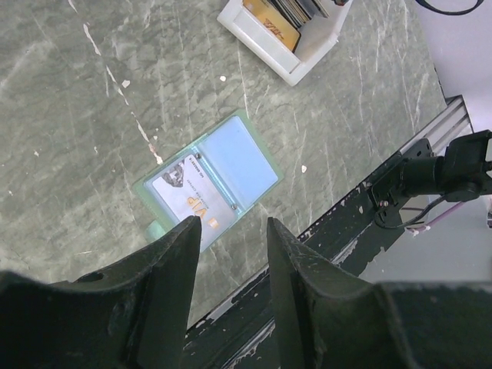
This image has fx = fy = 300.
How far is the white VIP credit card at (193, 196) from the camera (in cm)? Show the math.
Physical size ≈ 9.1 cm
Opposite edges: (170, 167), (222, 232)
Size in the image = √((222 − 170)² + (232 − 167)²) = 83 px
Distance from the camera = focal length × physical size / size in the image = 300 × 9.1 / 83 = 32.9 cm
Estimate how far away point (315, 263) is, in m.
0.09
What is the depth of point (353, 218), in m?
0.46
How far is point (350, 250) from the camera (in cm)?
44.7
